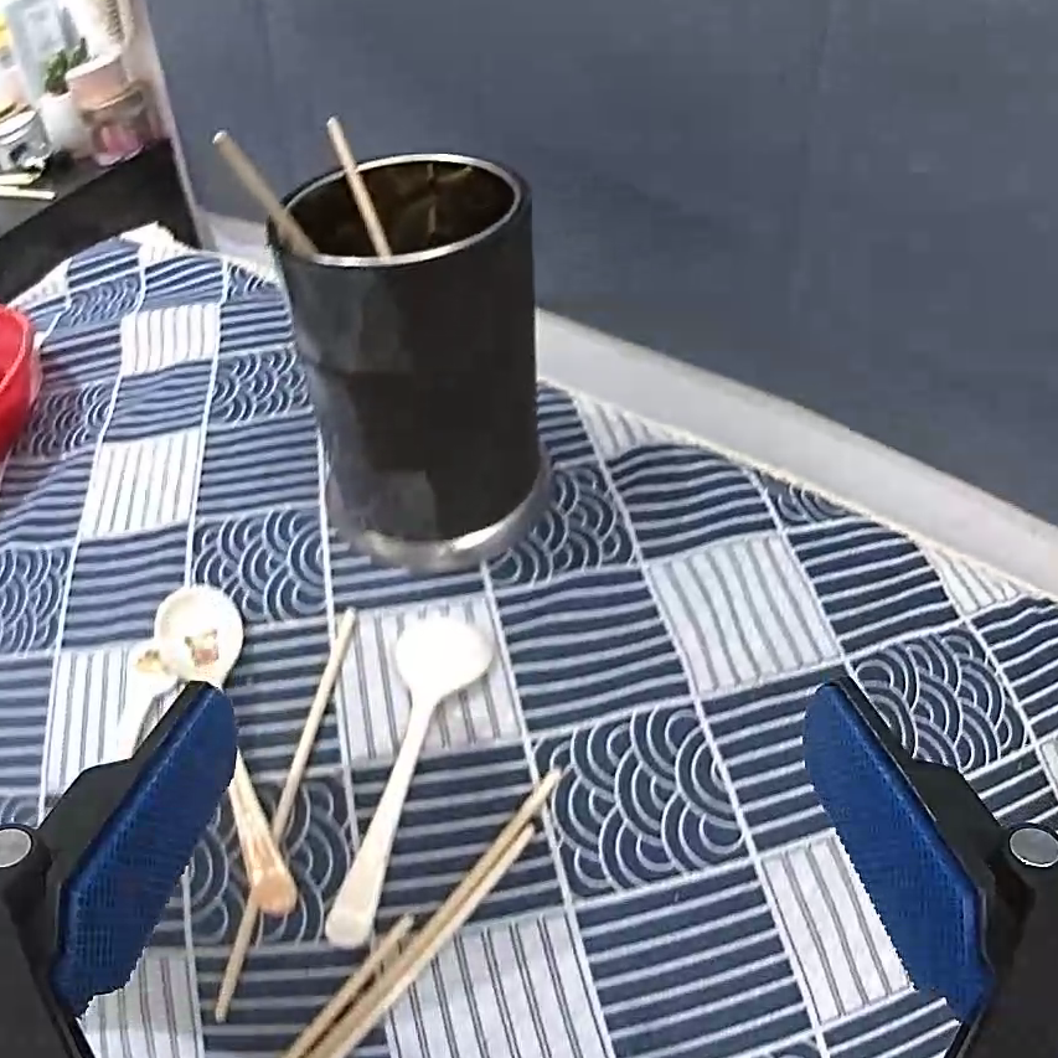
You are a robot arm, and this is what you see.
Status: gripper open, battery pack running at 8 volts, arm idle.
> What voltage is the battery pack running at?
8 volts
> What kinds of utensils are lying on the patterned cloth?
Light-coloured spoons and wooden chopsticks are lying on the cloth.
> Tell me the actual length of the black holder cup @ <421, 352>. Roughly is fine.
19 cm.
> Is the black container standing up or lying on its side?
standing upright
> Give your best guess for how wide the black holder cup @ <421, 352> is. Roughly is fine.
9 cm.
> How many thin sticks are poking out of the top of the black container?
two
